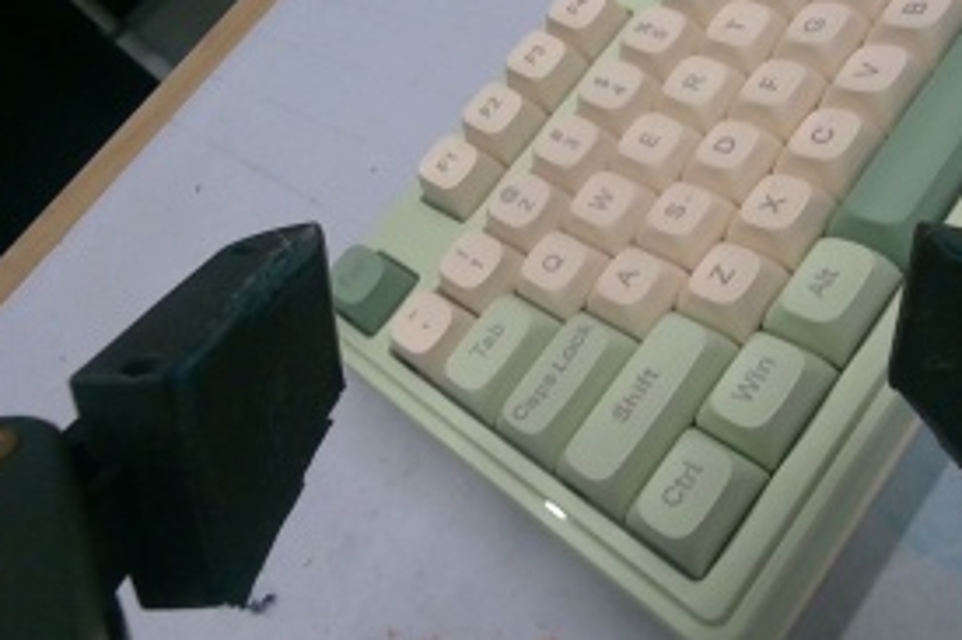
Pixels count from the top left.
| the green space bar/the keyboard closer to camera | the green space bar |
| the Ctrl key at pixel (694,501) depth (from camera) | 13 centimetres |
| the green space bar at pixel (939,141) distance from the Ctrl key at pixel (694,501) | 9 centimetres |
